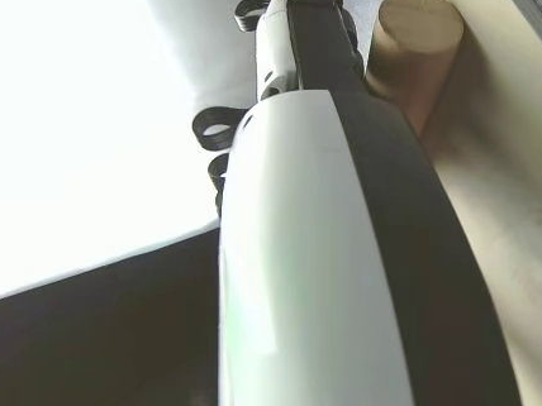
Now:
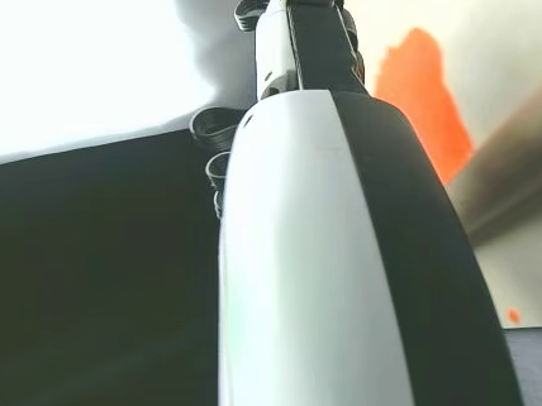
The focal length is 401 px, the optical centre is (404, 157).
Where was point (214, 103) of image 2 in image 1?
hidden
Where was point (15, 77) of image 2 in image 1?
[60, 214]
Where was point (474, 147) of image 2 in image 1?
hidden
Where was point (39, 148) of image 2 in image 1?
[91, 262]
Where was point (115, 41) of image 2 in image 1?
[146, 171]
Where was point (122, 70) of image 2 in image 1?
[156, 192]
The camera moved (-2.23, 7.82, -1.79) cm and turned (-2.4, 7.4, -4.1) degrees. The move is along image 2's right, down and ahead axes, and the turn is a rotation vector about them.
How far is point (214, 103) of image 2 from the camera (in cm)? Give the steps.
In image 1: hidden, so can't triangulate
Estimated depth ≈ 44.1 cm
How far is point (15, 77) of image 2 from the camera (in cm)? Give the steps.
In image 1: (60, 214)
Lens distortion: too large to triangulate
Estimated depth ≈ 30.8 cm
